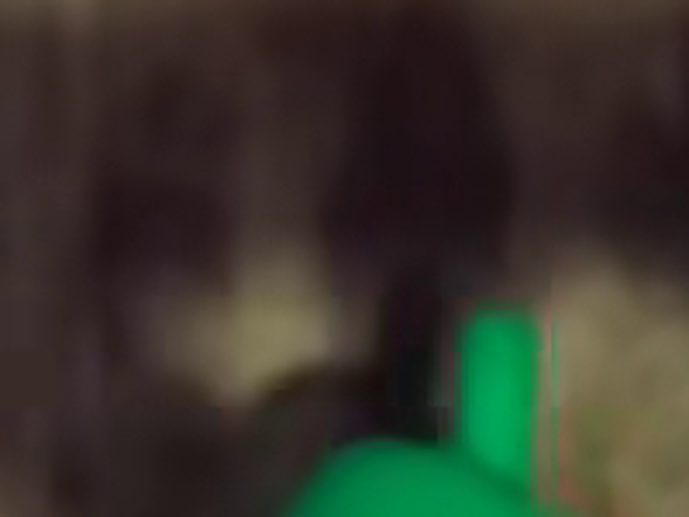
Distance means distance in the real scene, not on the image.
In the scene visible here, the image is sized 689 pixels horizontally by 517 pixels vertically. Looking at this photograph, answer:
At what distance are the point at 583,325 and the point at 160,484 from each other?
0.202ft

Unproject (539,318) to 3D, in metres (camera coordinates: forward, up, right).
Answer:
(0.174, -0.008, 0.026)

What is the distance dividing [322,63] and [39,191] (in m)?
0.042

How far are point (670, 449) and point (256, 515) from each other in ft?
0.187

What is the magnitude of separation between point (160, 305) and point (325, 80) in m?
0.037

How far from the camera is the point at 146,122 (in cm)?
17.6

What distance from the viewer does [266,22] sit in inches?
6.82

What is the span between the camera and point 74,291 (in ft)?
0.587

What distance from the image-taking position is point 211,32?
17.4 centimetres

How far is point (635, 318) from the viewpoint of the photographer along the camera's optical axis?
0.569ft

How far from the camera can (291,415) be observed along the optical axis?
179 millimetres

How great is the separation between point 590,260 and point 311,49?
46 millimetres

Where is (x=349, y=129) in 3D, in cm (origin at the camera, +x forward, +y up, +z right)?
(17.4, 1.7, 0.1)

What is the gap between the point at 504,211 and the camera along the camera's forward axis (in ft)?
0.569

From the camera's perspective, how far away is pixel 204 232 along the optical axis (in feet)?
0.581

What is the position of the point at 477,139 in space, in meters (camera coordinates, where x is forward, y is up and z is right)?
(0.173, 0.015, 0.017)

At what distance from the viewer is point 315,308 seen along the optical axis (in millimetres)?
177
